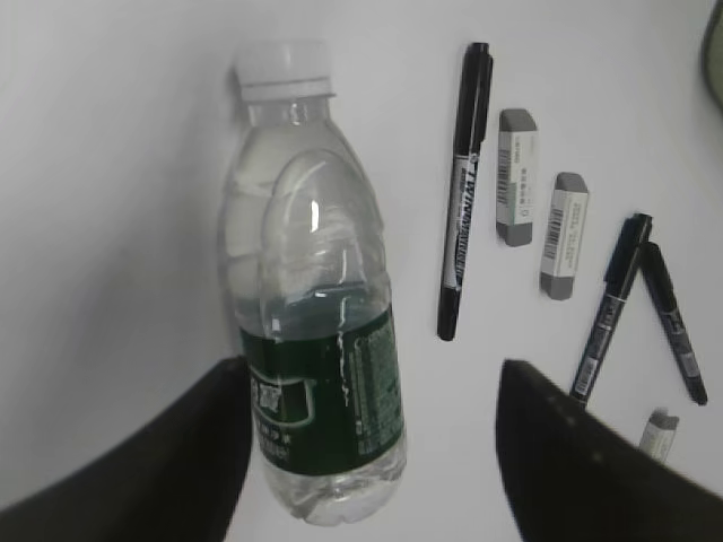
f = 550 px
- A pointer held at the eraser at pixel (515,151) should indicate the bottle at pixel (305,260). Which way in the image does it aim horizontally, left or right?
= left
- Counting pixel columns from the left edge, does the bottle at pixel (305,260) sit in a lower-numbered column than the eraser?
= yes
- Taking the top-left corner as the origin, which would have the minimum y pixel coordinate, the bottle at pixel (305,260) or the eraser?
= the eraser
